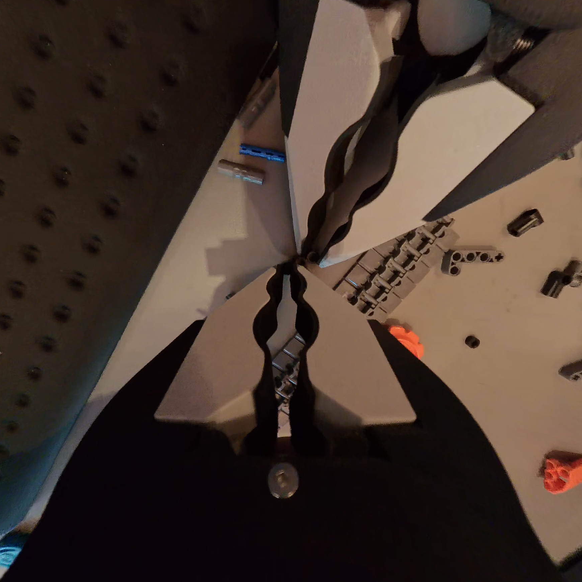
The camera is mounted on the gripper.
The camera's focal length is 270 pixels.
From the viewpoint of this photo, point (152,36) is 11.2cm away.
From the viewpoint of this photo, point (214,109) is 12.6cm away.
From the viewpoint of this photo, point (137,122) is 12.1cm away.
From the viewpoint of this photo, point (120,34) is 11.2cm away.
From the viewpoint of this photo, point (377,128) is 14.5cm away.
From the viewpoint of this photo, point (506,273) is 16.9cm away.
